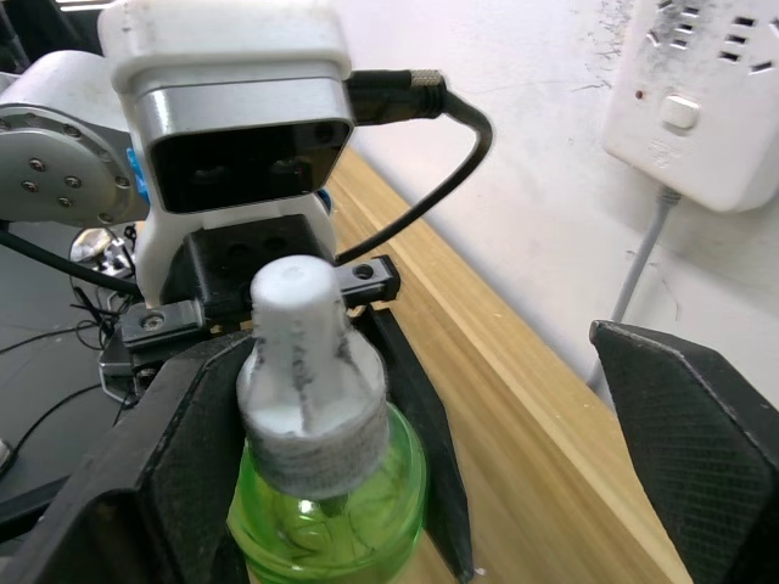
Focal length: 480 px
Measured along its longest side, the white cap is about 45 millimetres.
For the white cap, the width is 27 millimetres.
